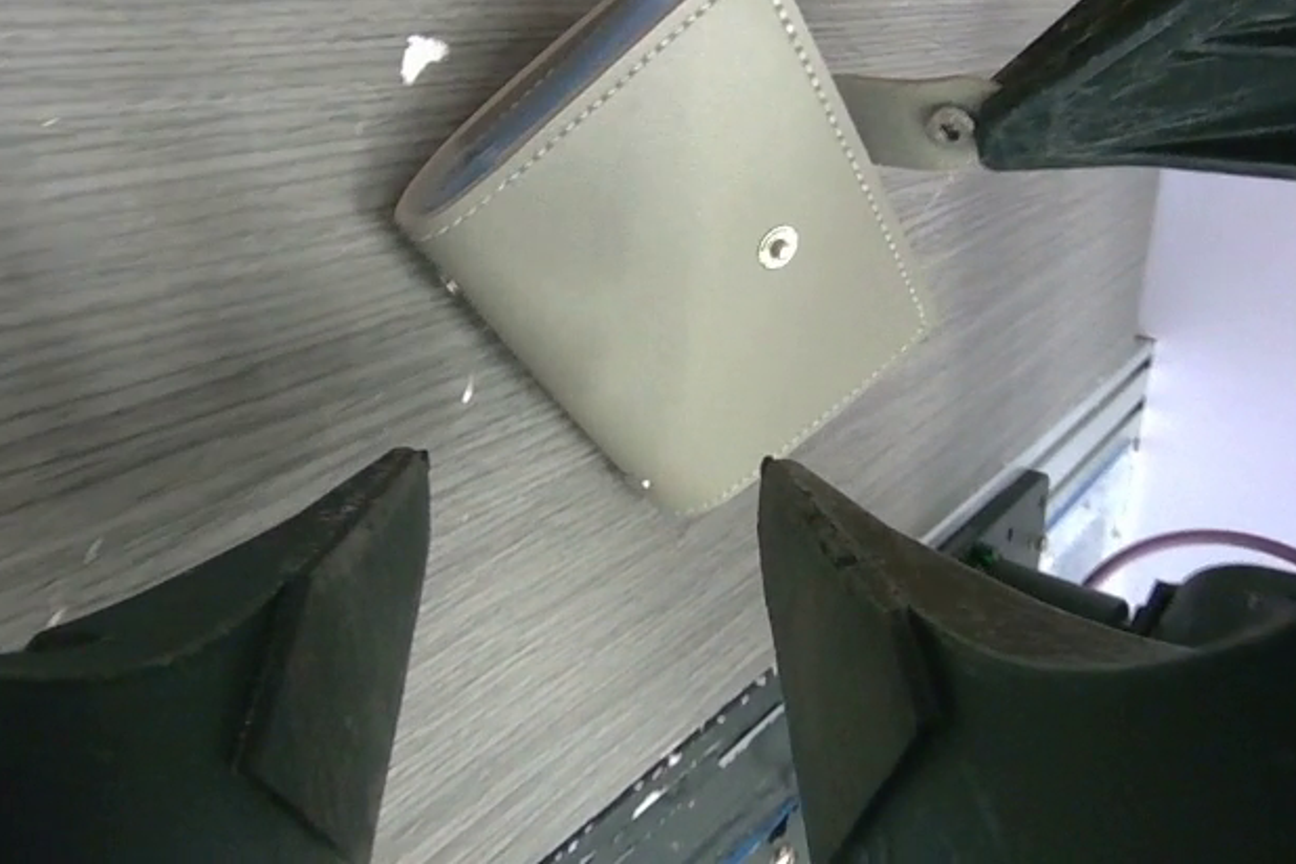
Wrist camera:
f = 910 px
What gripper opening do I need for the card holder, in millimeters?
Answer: 78
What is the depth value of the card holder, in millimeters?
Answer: 162
